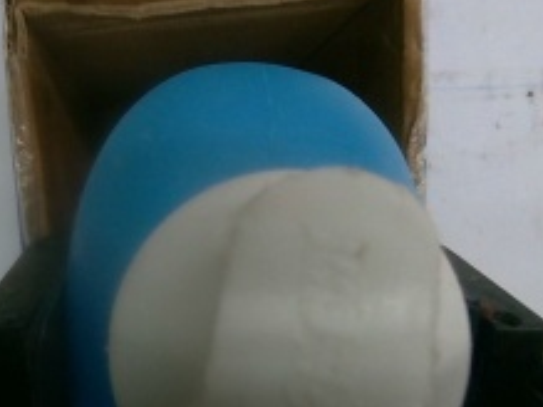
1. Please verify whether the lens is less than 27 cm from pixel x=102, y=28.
Yes.
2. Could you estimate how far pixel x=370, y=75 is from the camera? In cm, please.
Approximately 16.2 cm.
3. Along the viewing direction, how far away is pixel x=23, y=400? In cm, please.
Roughly 6.5 cm from the viewpoint.
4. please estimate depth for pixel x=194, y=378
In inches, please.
2.3 in.
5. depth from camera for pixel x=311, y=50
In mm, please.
Roughly 195 mm.
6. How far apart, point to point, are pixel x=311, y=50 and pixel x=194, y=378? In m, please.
~0.155 m
